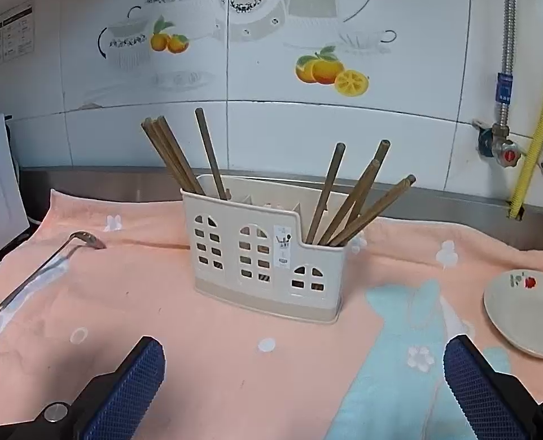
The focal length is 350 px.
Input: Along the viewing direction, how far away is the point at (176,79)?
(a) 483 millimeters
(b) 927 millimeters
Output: a
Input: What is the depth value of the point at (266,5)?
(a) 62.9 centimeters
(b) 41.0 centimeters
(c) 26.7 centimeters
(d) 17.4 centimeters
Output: b
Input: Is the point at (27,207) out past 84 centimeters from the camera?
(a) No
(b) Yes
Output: a
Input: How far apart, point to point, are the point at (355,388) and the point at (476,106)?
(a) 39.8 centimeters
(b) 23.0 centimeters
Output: a
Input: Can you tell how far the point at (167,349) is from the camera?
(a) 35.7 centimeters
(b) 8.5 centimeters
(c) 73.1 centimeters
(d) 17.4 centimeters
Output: a
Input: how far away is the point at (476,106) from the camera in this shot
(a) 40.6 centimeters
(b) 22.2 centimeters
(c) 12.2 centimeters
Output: a
